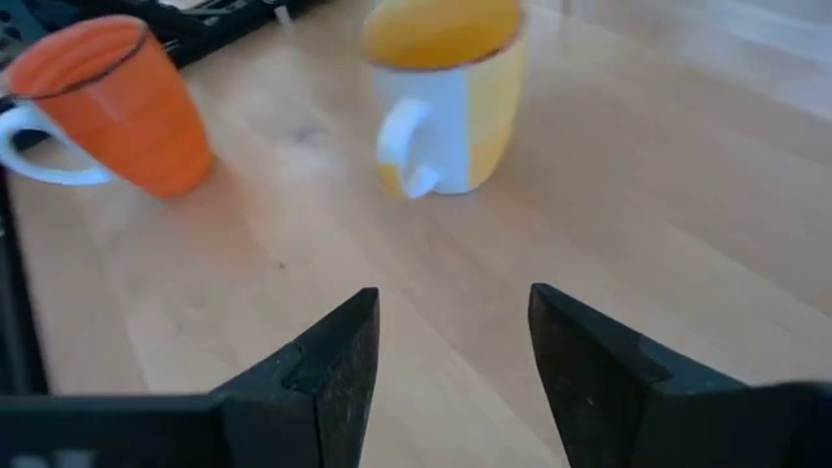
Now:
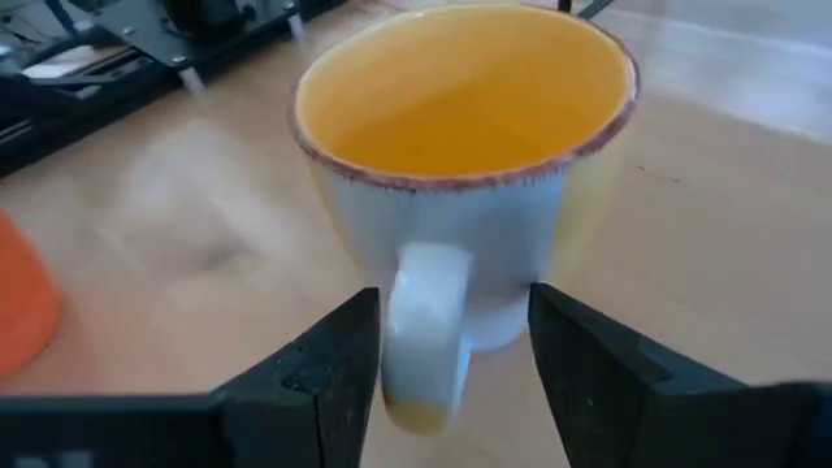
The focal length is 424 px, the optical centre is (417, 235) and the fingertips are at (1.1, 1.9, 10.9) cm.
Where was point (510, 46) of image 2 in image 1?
out of view
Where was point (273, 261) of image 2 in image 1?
[338, 139]
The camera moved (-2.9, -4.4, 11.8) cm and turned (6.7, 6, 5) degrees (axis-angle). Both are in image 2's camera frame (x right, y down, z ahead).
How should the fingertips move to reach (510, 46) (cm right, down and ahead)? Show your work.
Match in image 1: out of view, so can't triangulate
Estimated depth ≈ 13.9 cm
Right of the camera = (x − centre x) × depth / focal length = (510 − 417) × 13.9 / 424 = 3.0 cm
Down from the camera = (y − centre y) × depth / focal length = (46 − 235) × 13.9 / 424 = -6.2 cm
From the fingertips = (right, down, depth) − fingertips = (3.0, -6.2, 13.9) − (1.1, 1.9, 10.9) = (1.9, -8.1, 3.0) cm
Would the fingertips close on that exact spot? no
